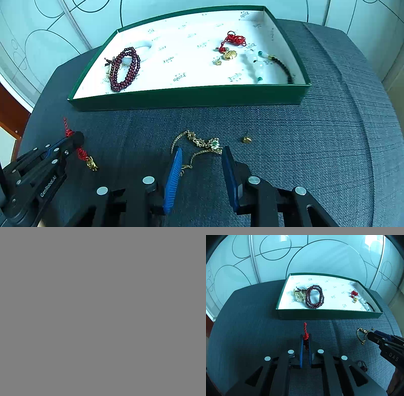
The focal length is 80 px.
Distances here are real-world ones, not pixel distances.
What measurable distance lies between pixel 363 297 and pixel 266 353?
0.379 m

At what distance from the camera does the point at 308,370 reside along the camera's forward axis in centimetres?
10.8

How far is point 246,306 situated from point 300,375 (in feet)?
0.845

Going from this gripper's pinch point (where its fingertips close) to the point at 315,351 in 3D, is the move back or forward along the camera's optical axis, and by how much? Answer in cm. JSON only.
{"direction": "back", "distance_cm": 4.9}

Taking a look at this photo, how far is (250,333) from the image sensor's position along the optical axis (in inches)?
5.68

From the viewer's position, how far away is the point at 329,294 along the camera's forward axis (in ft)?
0.779

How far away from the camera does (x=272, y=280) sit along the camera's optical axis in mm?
337

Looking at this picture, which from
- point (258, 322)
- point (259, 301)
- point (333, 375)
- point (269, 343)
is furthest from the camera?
point (259, 301)

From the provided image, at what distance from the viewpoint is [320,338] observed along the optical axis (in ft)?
0.484

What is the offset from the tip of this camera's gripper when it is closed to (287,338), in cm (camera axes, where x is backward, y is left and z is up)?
(-1.4, 3.6, -0.7)

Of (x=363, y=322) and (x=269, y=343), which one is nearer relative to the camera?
(x=269, y=343)

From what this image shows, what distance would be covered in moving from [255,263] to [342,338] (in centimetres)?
46.1

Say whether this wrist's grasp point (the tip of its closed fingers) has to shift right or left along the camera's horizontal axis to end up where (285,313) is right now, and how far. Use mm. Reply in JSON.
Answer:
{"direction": "left", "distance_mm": 42}

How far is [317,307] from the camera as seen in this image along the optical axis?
19.1cm

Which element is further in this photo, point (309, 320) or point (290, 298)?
point (290, 298)

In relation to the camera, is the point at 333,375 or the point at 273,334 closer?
the point at 333,375

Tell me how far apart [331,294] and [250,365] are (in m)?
0.302

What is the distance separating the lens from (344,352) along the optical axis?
5.03 inches

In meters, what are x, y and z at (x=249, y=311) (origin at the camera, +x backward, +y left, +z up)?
(-0.187, 0.176, 0.021)

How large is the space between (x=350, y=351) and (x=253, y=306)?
0.951 feet

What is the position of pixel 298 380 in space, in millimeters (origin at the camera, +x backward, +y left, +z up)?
(-96, 12, -107)

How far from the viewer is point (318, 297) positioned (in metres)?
0.221

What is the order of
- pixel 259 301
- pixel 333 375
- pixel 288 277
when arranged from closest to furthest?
1. pixel 333 375
2. pixel 259 301
3. pixel 288 277

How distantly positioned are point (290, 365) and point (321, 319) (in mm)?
131

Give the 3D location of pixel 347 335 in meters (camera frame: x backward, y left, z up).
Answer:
(-0.149, -0.093, -0.040)

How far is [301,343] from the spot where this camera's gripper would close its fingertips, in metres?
0.035

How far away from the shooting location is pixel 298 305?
0.655 ft
